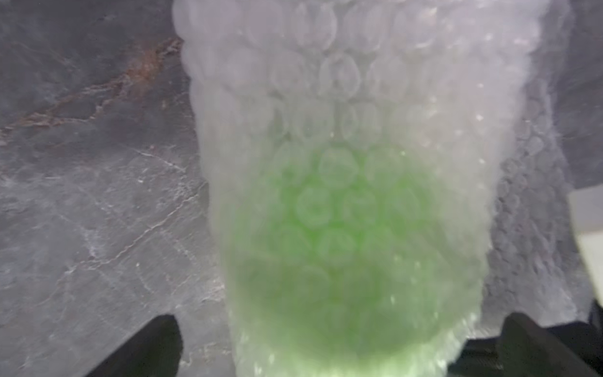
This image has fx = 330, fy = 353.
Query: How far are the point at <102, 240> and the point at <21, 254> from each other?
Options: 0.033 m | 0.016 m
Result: 0.033 m
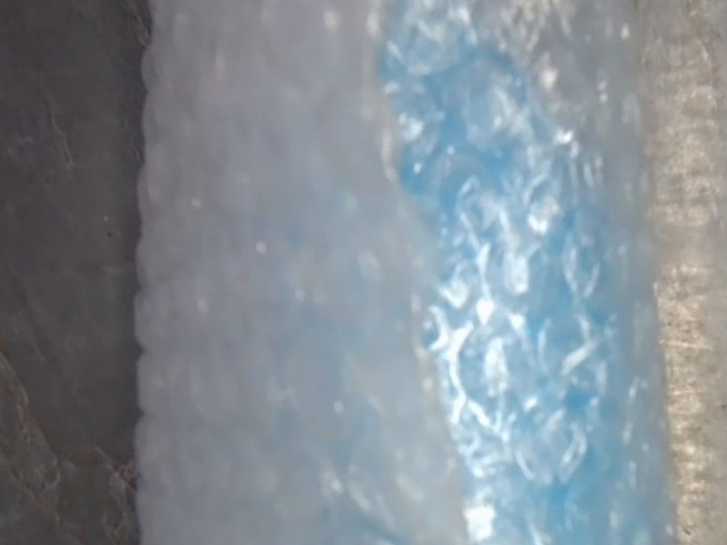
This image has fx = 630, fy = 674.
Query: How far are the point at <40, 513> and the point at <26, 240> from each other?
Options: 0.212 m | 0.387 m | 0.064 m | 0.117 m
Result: 0.064 m
